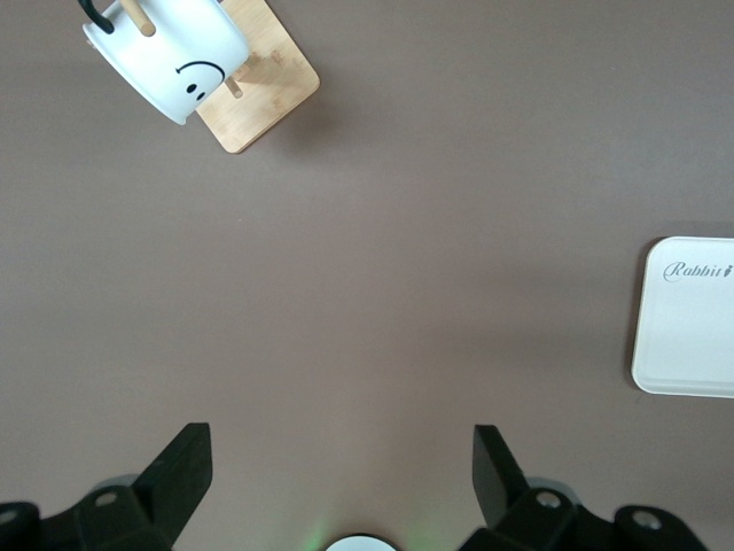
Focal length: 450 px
So how far away from us is pixel (39, 304) in this picture? Tell me briefly. Maybe 68 centimetres.
Straight-line distance, pixel (151, 279) to pixel (258, 255)? Answer in a sentence. I get 17 centimetres.
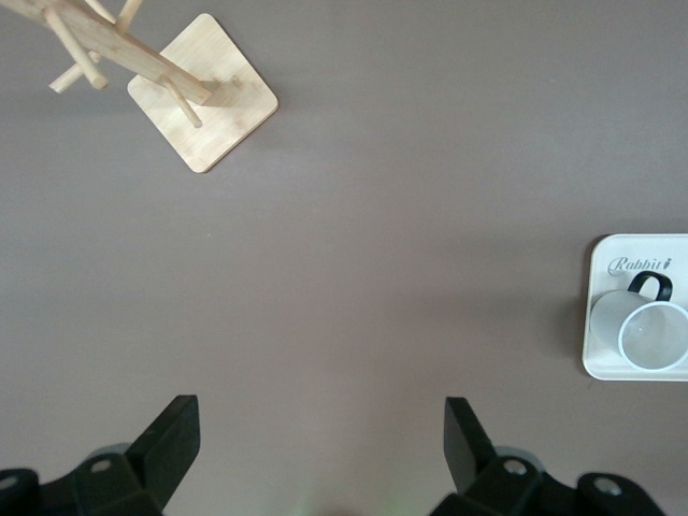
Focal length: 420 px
So how far away from us is pixel (300, 497) in this picture? Tell me briefly. Maybe 69 centimetres.
Straight-line distance, pixel (617, 129) to pixel (300, 497)? Answer in a sentence. I get 74 centimetres.
